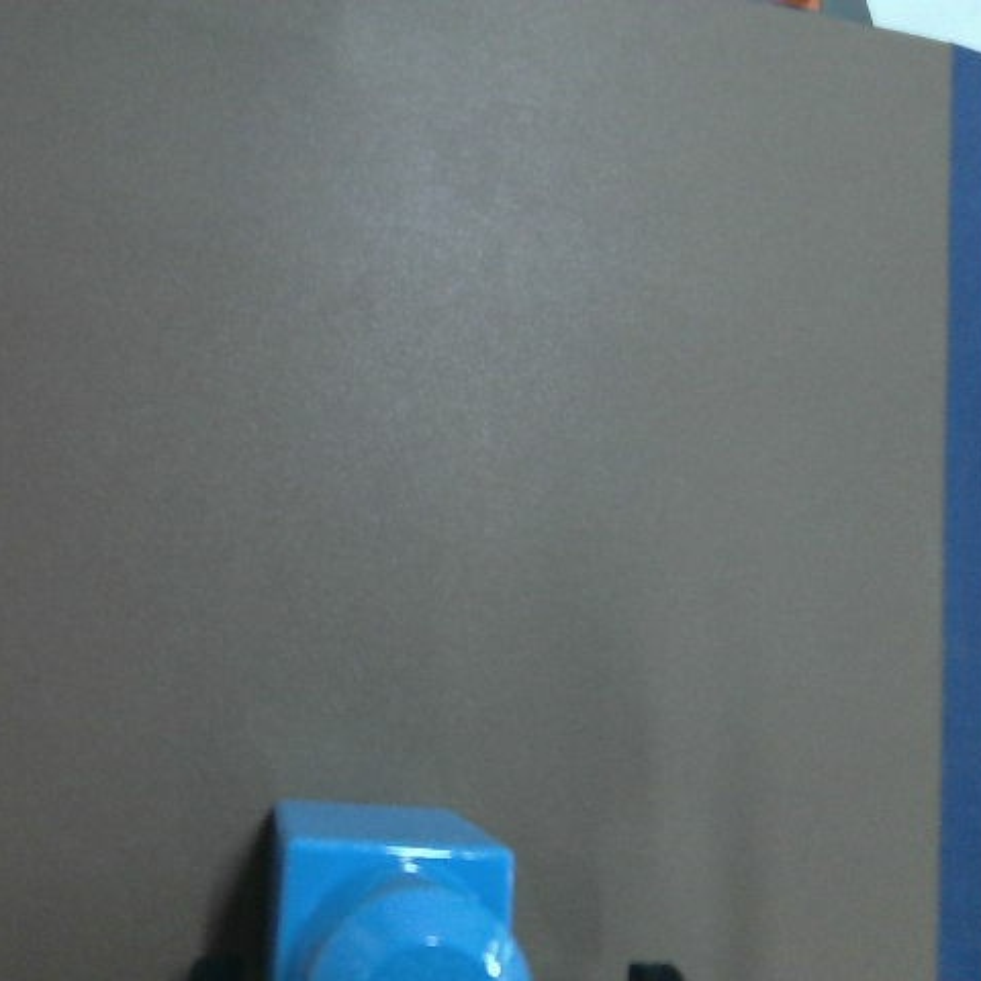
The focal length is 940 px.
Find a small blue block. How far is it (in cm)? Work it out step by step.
Position in the image: (391, 894)
Opposite edges: (276, 891), (511, 891)
Size in pixels = 511 - 276 = 235 px
True size ≈ 3.3 cm
Distance from the camera = focal length · true size / size in pixels = 940 · 3.3 / 235 = 13.2 cm
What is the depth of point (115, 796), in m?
0.158
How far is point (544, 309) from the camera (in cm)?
18.6
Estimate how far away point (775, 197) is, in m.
0.198
